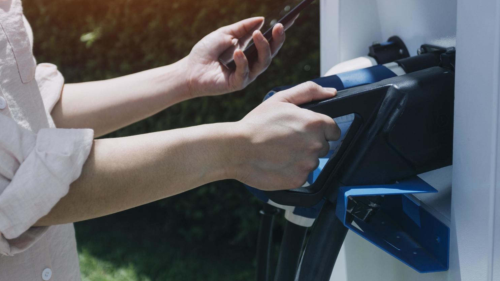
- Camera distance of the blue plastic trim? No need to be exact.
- Roughly 88 cm.
